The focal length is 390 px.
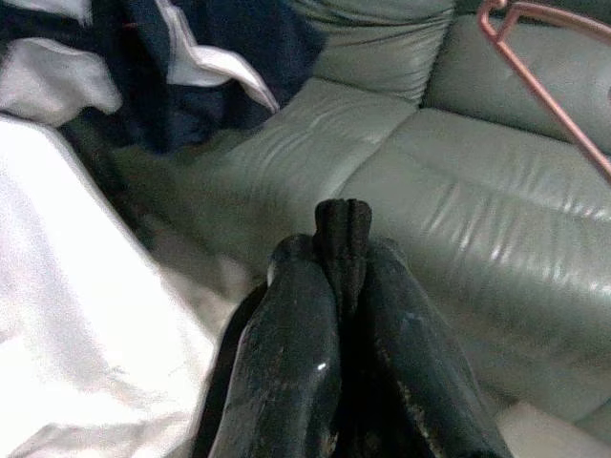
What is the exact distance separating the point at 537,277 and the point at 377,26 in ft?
2.230

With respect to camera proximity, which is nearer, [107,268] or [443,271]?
[107,268]

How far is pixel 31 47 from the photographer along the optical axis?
45.0 centimetres

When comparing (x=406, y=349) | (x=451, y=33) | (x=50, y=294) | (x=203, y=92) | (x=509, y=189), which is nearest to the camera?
(x=406, y=349)

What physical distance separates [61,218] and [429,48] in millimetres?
889

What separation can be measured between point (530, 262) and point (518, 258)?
1.6 cm

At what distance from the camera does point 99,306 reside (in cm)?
34.1

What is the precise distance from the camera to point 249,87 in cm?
53.3

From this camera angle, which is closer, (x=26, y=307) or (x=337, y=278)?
(x=337, y=278)

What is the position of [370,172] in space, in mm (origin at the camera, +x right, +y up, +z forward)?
(105, 95, 673)

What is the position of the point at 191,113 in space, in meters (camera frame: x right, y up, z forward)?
(-0.156, 0.150, 0.505)

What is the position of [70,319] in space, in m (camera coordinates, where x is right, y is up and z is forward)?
(-0.213, -0.082, 0.340)

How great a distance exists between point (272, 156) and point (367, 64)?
0.427 meters

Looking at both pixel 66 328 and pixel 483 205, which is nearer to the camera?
pixel 66 328

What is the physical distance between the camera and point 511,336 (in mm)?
570

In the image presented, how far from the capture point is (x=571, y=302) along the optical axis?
51.6cm

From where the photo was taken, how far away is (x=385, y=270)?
7.1 centimetres

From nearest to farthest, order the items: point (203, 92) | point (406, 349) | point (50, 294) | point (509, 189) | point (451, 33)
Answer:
1. point (406, 349)
2. point (50, 294)
3. point (203, 92)
4. point (509, 189)
5. point (451, 33)

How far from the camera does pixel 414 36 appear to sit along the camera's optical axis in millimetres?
916

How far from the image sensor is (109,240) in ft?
1.112

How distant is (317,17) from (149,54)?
0.596m

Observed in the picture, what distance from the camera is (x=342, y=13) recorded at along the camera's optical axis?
90.5cm

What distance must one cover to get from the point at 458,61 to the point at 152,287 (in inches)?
33.15
